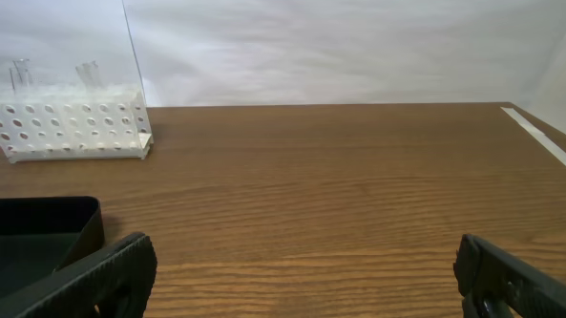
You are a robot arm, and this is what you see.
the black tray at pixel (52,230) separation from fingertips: 34.8 cm
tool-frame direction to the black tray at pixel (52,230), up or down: down
